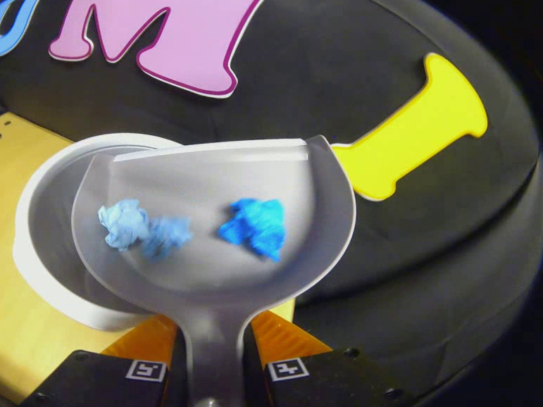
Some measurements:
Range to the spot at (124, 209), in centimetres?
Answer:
14
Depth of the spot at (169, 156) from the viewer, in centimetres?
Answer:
17
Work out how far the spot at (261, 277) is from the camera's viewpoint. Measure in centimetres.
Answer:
15
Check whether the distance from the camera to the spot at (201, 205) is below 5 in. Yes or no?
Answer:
No
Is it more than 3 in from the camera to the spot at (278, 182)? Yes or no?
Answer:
Yes
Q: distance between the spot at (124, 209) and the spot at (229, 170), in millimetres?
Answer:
91
